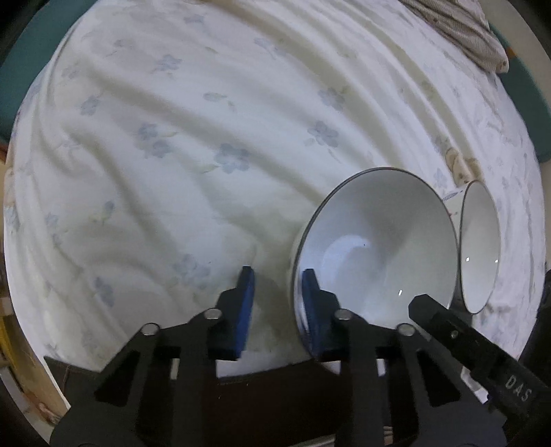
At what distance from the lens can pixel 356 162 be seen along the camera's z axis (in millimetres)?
148

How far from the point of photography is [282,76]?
142 millimetres

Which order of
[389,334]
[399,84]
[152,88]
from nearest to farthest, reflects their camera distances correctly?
1. [389,334]
2. [152,88]
3. [399,84]

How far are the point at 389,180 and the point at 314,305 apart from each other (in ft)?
0.256

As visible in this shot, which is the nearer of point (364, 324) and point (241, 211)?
point (364, 324)

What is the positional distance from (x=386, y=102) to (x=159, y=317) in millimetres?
252

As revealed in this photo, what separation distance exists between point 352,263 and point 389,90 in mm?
172

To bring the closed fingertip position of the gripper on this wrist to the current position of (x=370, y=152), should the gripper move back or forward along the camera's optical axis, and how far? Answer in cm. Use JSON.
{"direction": "forward", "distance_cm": 2.1}

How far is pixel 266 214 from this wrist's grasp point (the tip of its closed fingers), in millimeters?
39

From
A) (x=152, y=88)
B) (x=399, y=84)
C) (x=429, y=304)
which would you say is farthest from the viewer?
(x=399, y=84)

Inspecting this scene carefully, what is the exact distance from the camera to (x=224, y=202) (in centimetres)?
12.7

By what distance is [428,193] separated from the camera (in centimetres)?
10.1

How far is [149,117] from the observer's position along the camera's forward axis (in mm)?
119

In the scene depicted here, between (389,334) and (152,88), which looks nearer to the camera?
(389,334)

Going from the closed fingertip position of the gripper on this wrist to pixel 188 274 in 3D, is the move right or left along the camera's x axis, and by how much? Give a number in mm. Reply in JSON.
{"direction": "left", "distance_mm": 53}

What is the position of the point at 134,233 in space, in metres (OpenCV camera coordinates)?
(-0.090, 0.008, 0.113)

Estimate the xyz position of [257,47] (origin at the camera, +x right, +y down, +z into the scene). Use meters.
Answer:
(-0.017, -0.151, 0.138)

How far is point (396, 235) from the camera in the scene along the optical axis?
13.0 centimetres

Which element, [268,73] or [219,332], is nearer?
[219,332]

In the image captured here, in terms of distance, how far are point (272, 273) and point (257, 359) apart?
62mm

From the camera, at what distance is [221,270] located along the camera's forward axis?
12.2 cm

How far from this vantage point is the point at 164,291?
113 mm

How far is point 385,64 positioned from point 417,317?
0.244 m

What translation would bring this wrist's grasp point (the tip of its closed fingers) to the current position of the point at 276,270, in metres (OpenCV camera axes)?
(0.000, -0.004, -0.002)

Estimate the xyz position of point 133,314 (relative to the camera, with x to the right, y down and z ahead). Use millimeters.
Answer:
(-94, 61, 106)

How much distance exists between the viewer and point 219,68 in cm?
13.2

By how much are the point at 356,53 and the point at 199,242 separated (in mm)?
229
